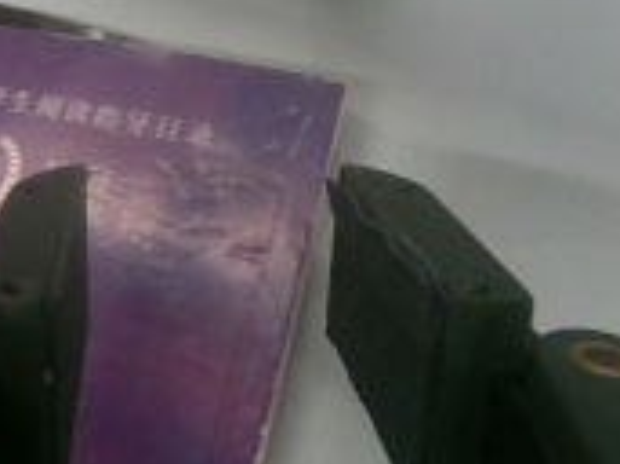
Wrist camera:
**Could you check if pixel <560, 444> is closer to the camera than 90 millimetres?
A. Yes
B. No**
A.

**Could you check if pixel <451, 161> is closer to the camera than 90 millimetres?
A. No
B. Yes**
A.

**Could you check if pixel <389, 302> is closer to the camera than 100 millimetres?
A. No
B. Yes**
B.

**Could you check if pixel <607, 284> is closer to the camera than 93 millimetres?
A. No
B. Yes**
A.

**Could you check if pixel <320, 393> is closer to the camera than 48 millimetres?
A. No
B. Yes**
A.

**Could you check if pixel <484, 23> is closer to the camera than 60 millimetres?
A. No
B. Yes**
A.

